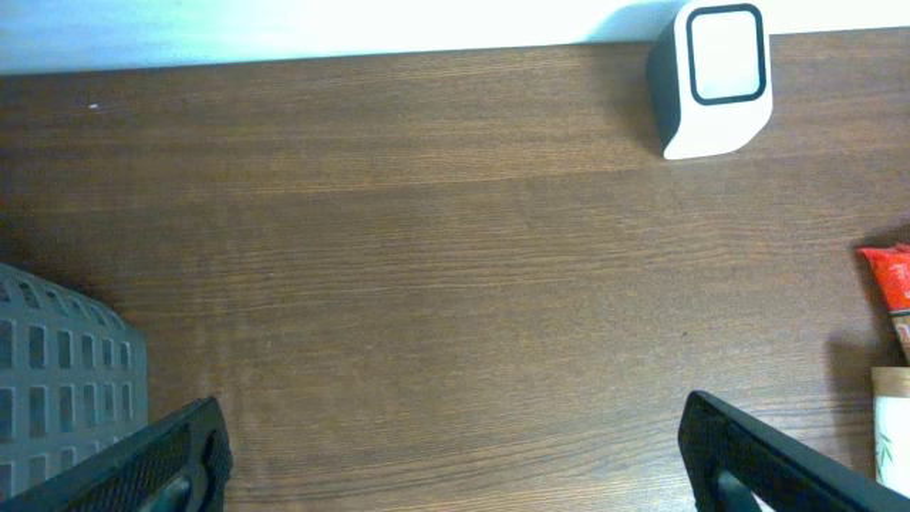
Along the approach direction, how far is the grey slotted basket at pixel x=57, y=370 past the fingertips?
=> approx. 15.4 cm
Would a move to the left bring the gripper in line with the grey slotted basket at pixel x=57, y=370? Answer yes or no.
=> yes
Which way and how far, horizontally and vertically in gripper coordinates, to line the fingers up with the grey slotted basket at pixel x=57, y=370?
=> left by 25.0 cm / down by 11.7 cm
